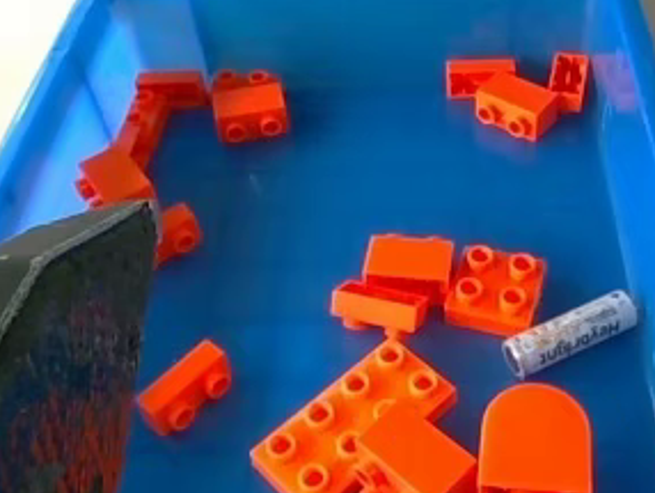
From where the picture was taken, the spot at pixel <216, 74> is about 0.400 meters away.
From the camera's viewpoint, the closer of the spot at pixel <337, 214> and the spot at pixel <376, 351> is the spot at pixel <376, 351>.
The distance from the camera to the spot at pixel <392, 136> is 0.379 meters.
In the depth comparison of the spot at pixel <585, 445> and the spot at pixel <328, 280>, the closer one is the spot at pixel <585, 445>.
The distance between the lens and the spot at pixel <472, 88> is 0.381 meters.
